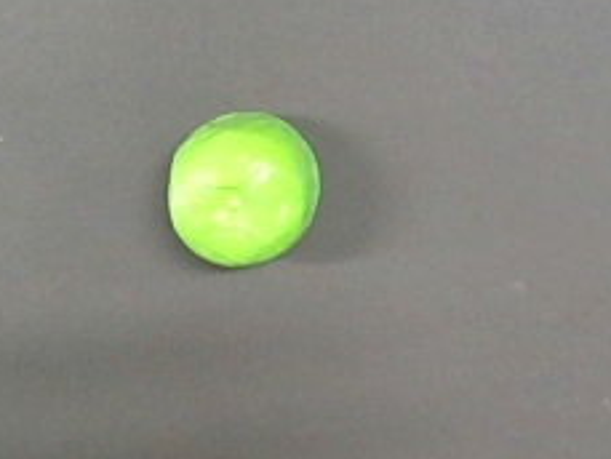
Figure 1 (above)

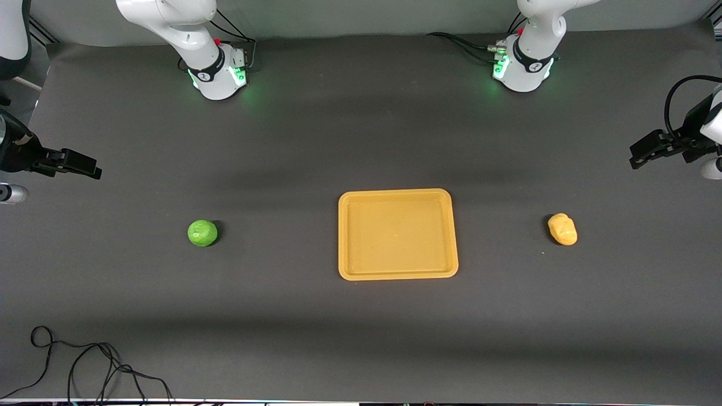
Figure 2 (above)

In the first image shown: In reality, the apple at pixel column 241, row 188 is 7.6 centimeters wide.
